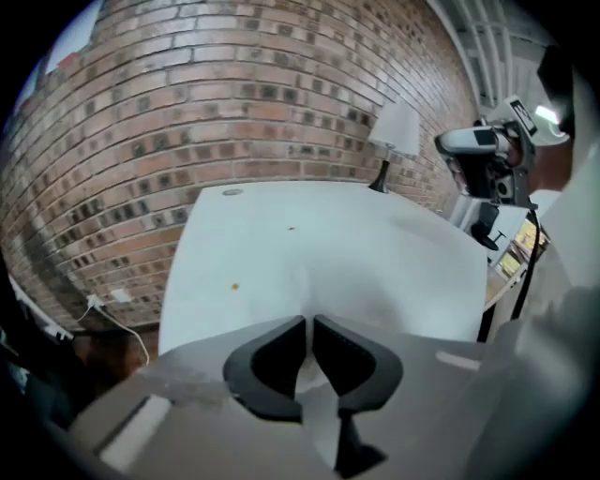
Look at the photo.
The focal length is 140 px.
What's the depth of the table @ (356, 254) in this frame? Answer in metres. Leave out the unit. 0.193
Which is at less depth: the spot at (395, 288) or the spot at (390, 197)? spot at (395, 288)
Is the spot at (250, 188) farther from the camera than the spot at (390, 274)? yes
